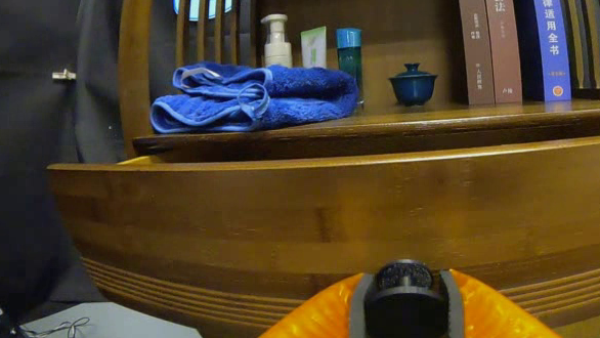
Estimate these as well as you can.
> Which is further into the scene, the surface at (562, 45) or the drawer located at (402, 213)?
The surface at (562, 45)
